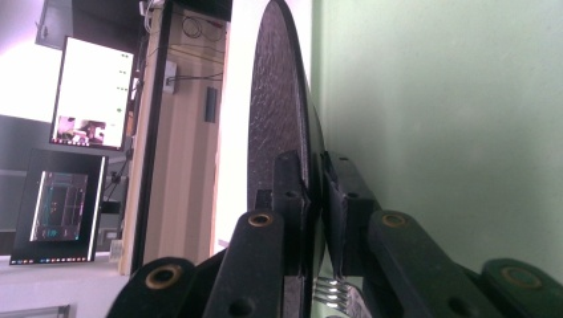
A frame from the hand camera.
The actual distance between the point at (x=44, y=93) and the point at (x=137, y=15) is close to 0.76 m.
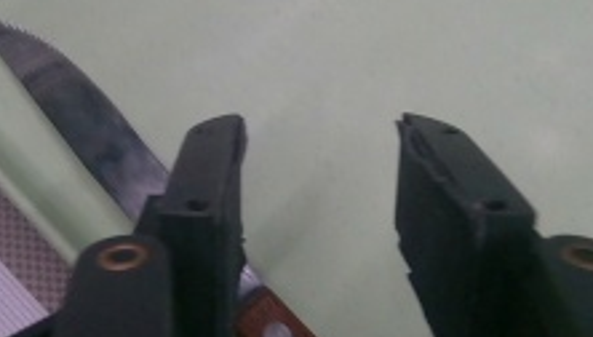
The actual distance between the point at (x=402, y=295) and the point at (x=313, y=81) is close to 0.06 m.
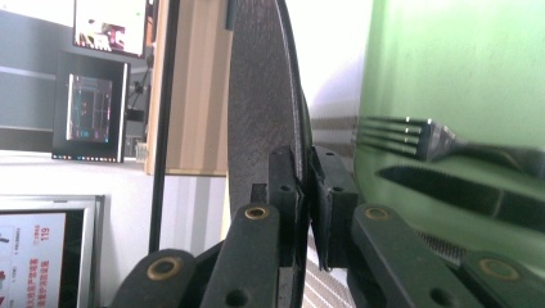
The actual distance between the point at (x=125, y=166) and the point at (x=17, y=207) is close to 0.48 m.
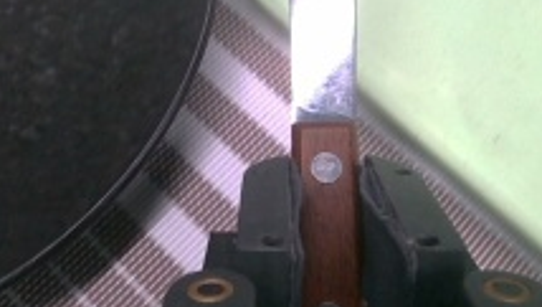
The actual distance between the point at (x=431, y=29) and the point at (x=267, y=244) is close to 0.12 m.
